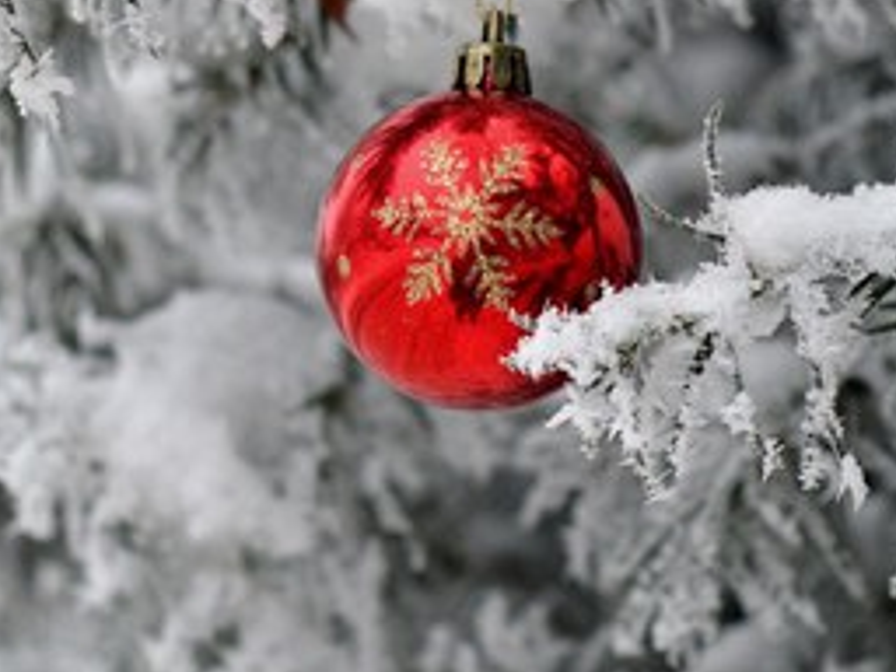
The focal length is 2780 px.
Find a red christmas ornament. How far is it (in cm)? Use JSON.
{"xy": [470, 232], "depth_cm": 50.0}
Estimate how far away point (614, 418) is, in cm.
47.4
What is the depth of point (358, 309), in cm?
51.3
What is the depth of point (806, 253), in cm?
47.5
